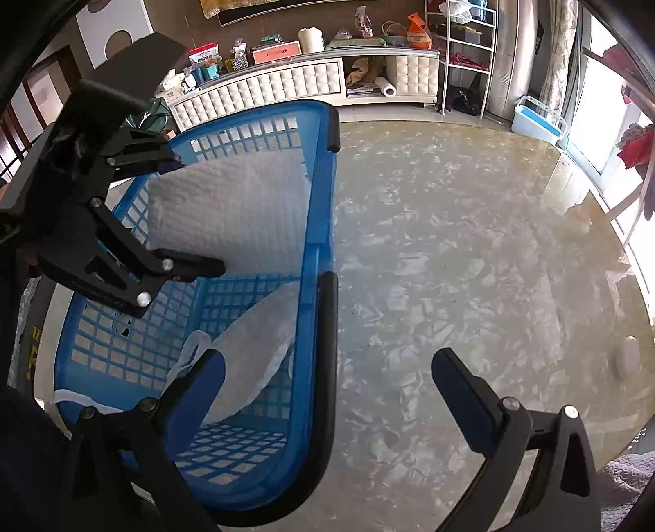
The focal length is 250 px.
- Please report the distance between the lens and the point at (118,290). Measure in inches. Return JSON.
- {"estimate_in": 3.6}
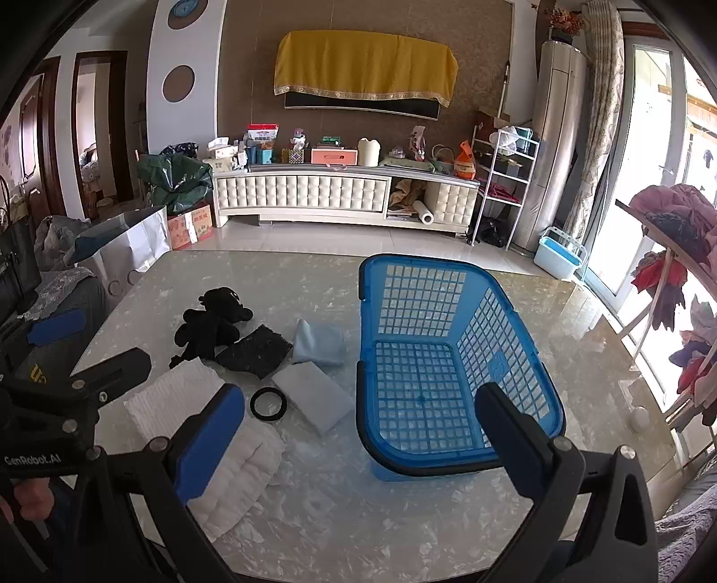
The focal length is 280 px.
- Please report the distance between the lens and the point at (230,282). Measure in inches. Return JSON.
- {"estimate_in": 20.0}
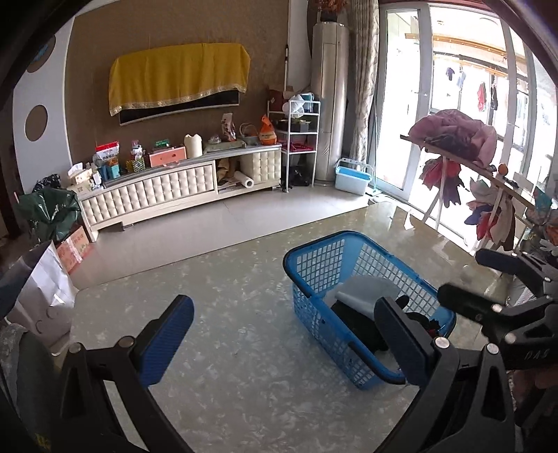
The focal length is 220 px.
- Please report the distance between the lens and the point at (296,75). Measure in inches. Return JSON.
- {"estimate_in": 65.5}
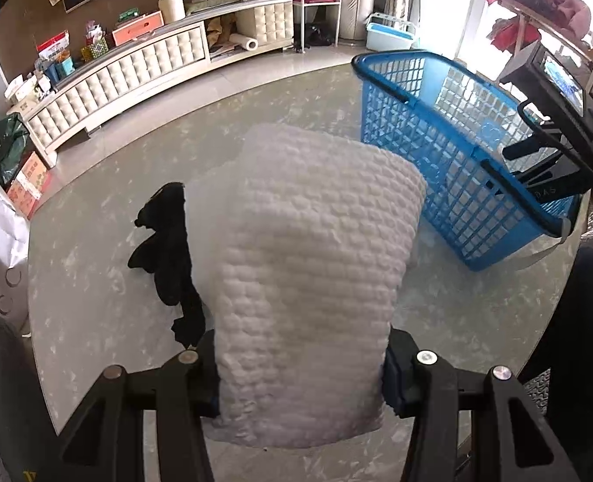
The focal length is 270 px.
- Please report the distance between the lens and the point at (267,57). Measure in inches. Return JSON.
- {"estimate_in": 56.4}
